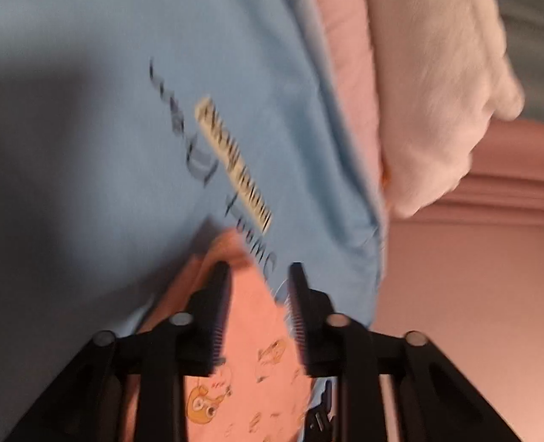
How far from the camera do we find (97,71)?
0.243 ft

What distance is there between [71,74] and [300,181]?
0.676 ft

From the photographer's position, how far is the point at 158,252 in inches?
4.75

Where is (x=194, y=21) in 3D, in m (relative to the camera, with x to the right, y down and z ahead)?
(-0.041, -0.106, 0.105)

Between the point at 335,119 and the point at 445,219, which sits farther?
the point at 445,219

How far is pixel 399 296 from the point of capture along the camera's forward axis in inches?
45.59

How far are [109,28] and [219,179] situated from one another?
10.5 centimetres

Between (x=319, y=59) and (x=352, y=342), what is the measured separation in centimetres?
19.6

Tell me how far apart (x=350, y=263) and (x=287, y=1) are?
0.361 meters

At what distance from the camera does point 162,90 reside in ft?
0.343

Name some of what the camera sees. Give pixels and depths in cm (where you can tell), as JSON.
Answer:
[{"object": "blue sheet", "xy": [93, 97], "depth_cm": 7.6}, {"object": "garment", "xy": [246, 356]}]

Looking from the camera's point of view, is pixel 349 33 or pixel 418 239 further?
pixel 418 239

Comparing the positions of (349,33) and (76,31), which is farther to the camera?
(349,33)

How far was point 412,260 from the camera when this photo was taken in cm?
124.9

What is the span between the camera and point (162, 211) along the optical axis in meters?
0.120

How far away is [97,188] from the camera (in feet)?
0.287

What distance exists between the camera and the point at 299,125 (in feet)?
0.662

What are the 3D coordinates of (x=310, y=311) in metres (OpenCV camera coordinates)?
(0.014, 0.034, 0.093)
